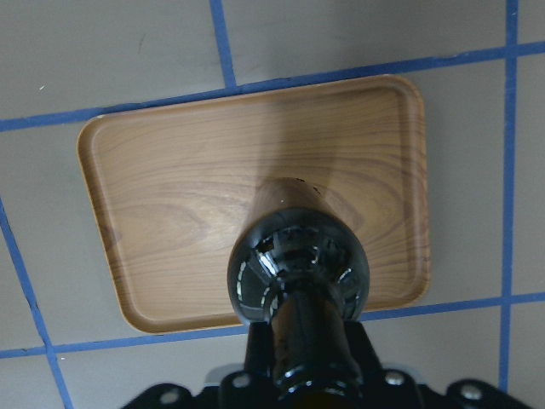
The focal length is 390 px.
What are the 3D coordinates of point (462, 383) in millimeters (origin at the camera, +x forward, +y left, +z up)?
(109, -52, -50)

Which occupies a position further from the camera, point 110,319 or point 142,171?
point 110,319

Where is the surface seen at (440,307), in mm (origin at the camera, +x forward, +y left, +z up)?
(403, -168, -106)

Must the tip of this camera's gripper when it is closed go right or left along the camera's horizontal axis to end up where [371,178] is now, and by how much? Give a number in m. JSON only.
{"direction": "right", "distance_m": 0.076}

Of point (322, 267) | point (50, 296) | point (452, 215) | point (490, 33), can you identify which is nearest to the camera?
point (322, 267)

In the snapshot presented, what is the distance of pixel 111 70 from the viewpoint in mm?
343

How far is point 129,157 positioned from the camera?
0.362 metres

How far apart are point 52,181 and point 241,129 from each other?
0.613ft

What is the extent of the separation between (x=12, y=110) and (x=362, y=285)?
0.344m

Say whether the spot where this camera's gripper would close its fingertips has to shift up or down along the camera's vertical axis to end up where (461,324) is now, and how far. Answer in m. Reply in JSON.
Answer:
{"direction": "down", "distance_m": 0.066}

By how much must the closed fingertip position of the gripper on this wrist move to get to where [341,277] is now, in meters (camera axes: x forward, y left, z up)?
(0.036, -0.020, 0.022)

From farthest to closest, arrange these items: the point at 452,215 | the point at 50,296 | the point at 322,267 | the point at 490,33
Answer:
the point at 50,296 > the point at 452,215 > the point at 490,33 > the point at 322,267

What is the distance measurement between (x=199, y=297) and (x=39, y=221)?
0.173 meters

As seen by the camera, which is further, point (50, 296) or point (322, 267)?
point (50, 296)

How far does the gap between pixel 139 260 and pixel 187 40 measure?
21.2 cm

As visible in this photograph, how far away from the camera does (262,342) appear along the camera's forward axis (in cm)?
14.2

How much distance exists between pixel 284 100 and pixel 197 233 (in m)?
0.151

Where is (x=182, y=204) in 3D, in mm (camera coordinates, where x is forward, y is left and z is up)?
(374, 89, -1)

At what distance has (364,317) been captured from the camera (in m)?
0.408

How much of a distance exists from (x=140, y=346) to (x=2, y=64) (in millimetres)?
302

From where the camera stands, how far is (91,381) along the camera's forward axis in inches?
17.15

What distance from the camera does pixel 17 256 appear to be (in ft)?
1.295

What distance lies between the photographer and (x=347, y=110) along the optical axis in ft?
1.138

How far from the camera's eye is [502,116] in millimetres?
349

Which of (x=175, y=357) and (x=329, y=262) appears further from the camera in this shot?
(x=175, y=357)

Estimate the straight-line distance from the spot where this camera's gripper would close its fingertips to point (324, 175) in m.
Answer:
0.222

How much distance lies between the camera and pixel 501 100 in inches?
13.59
